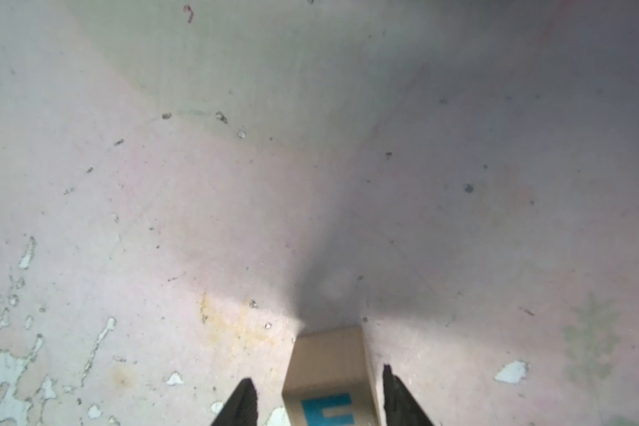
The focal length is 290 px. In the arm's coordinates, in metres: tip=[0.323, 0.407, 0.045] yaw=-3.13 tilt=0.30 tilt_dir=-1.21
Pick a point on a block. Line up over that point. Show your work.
Block: pixel (330, 393)
Spot straight below the gripper: (325, 387)
Gap right in the image ≈ 0.002 m
Gap up in the image ≈ 0.000 m
Image right, in the arm's axes = (cos(yaw), sin(yaw)) = (cos(-3.13), sin(-3.13)) = (-1.000, -0.012)
Image up, in the arm's axes = (-sin(yaw), cos(yaw)) = (0.012, -1.000)
Move = gap right × image right + gap up × image up = 0.002 × (-1.000, -0.012) + 0.000 × (0.012, -1.000) = (-0.002, 0.000) m
Goal = tip + move = (0.323, 0.407) + (-0.002, 0.000) = (0.321, 0.407) m
Length of the move = √((-0.002)² + 0.000²) = 0.002 m
Already lined up (within 0.02 m)? 0.002 < 0.02, so yes
